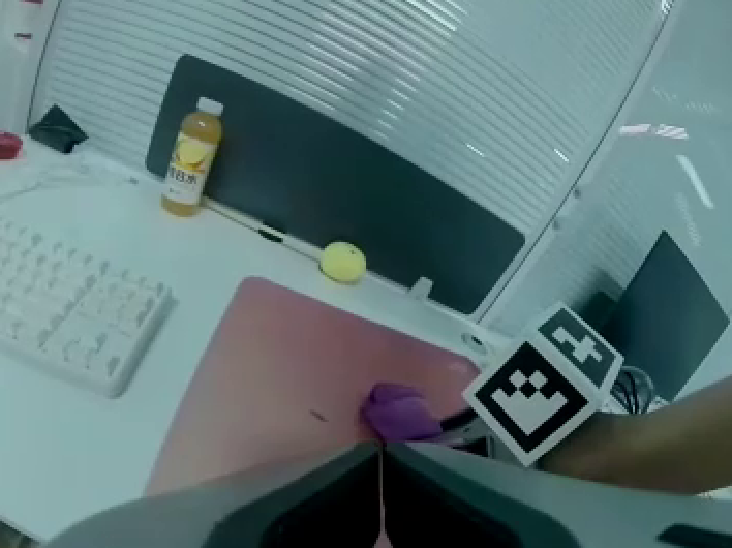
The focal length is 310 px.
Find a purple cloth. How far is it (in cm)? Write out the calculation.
Pixel: (398, 410)
Edge pixels: (360, 411), (431, 411)
Apparent span = 431 - 360 = 71 px
True span ≈ 7.3 cm
Distance = focal length · true span / apparent span = 310 · 7.3 / 71 = 31.9 cm
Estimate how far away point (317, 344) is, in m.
0.393
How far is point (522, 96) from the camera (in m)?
0.554
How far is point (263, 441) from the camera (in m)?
0.241
